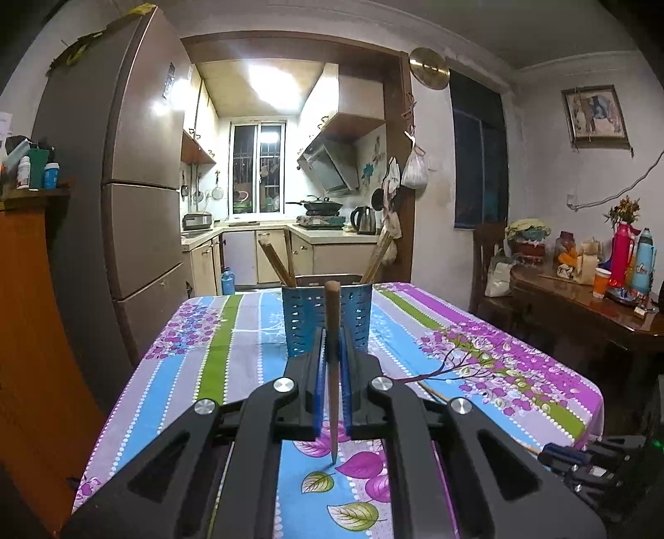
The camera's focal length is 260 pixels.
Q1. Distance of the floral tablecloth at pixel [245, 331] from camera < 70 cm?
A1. Yes.

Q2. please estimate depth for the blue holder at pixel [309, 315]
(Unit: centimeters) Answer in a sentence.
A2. Seen from the camera, the blue holder at pixel [309, 315] lies at a depth of 39.9 cm.

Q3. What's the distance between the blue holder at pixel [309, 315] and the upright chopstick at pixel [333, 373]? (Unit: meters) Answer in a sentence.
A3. The vector from the blue holder at pixel [309, 315] to the upright chopstick at pixel [333, 373] has a length of 0.284 m.

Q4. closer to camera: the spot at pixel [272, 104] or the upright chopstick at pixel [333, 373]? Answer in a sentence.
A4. Comparing the spot at pixel [272, 104] with the upright chopstick at pixel [333, 373], the nearer to the camera is the upright chopstick at pixel [333, 373].

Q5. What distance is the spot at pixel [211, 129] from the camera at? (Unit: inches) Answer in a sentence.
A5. From the viewpoint of this photo, the spot at pixel [211, 129] is 91.9 in away.

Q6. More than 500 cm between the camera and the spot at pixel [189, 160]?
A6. No.

